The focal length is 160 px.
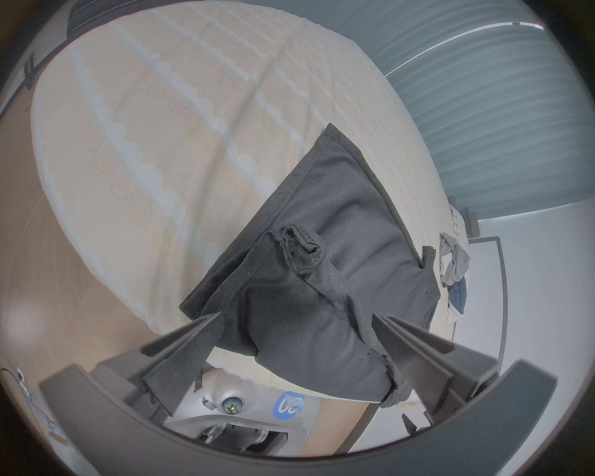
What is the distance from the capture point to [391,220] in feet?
0.852

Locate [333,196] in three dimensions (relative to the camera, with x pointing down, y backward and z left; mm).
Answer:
(-49, -182, -42)

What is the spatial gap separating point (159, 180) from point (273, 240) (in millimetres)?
103

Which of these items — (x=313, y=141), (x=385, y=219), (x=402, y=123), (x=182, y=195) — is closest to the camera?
(x=182, y=195)

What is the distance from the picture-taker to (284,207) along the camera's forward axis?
150 millimetres

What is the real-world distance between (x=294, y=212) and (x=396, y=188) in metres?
0.289

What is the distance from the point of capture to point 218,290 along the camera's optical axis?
0.342ft

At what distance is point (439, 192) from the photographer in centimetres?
80.6

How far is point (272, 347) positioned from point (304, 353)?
38mm

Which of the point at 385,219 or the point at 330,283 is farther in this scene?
the point at 385,219

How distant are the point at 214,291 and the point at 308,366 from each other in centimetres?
13.0

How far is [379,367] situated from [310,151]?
0.354 meters

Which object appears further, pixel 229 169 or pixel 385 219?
pixel 385 219

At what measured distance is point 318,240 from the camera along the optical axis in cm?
15.2

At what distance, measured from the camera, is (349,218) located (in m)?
0.190

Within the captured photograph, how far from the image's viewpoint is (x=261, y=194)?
0.459 feet

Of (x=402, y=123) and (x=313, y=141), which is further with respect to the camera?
(x=402, y=123)

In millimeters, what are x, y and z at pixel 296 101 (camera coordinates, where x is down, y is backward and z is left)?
(-185, -178, 1)

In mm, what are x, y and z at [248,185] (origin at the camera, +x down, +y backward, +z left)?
(-46, -134, 42)

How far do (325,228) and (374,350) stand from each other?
8.16 inches

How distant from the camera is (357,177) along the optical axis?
0.692ft

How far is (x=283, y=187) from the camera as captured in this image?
0.153 m

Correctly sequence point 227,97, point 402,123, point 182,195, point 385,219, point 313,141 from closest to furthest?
point 182,195, point 227,97, point 313,141, point 385,219, point 402,123
